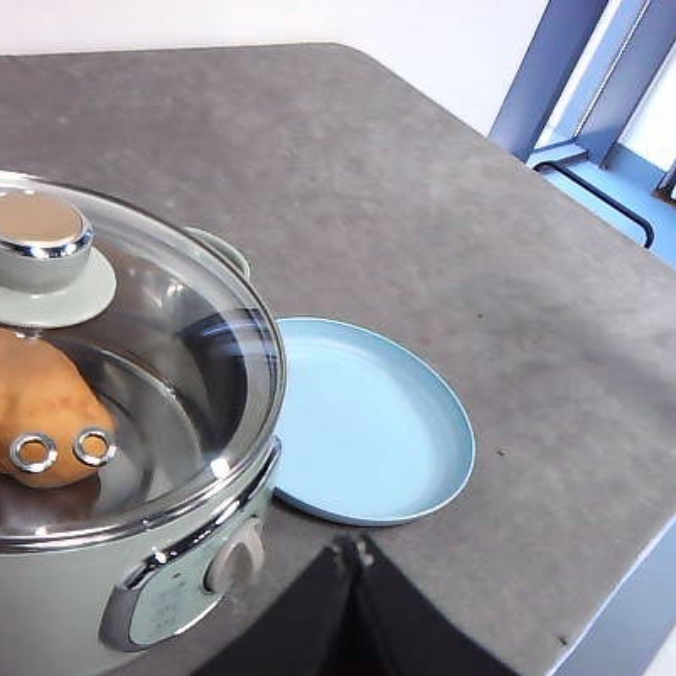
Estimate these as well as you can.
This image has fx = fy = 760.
Moving straight along its axis, the tool tip reaches the level of the tan potato at 7,386 after twenty-three centimetres.
Taken left-right from the claw, the tan potato at 7,386 is located sixteen centimetres left.
The plate at 375,430 sits fifty-seven centimetres from the camera.
Measured left/right from the fingertips, the plate at 375,430 sits two centimetres right.
